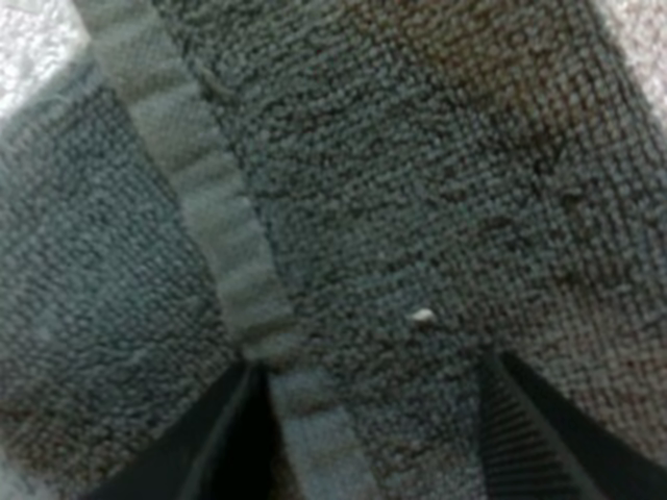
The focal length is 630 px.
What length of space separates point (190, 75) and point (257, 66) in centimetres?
1.3

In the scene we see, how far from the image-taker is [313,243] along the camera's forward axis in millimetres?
118

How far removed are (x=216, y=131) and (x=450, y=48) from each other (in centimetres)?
4.6

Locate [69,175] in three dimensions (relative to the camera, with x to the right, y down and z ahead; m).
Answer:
(-0.051, -0.016, 0.119)

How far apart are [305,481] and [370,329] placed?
0.034 metres

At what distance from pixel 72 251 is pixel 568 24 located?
0.317 ft

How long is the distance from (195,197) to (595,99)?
7.6 cm

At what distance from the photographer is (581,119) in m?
0.108

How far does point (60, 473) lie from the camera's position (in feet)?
0.413

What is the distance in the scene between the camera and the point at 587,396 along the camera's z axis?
0.120 m

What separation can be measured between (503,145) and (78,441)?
0.324ft

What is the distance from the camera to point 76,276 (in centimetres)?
12.1

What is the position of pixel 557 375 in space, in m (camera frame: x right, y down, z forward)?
(0.040, 0.022, 0.120)

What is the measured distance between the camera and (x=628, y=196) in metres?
0.108

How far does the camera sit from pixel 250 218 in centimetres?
12.6

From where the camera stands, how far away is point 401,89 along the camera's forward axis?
4.77 inches

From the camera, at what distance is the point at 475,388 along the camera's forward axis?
114 mm

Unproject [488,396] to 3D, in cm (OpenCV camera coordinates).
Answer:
(2.5, 2.4, 11.0)
